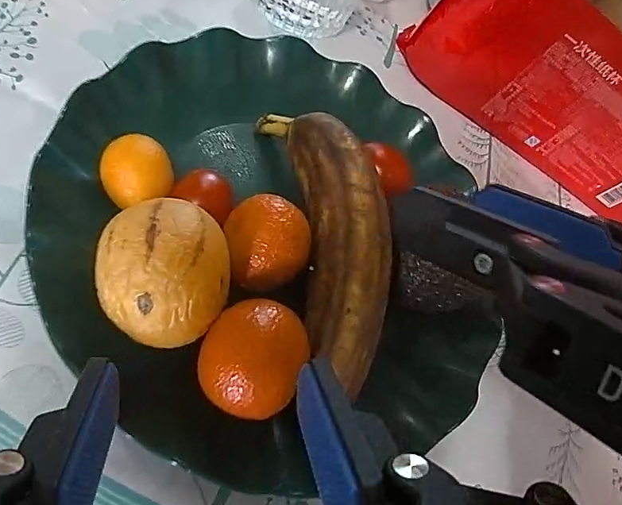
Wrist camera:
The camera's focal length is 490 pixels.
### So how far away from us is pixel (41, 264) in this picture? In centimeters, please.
Roughly 16.4 cm from the viewpoint.

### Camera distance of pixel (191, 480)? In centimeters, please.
It's roughly 18.0 cm from the lens.

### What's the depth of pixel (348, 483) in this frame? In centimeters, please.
Around 7.5 cm.

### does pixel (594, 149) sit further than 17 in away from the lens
No.

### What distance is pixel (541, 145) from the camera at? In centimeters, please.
I'd estimate 35.3 cm.

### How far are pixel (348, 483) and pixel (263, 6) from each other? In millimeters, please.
Looks like 317 mm.

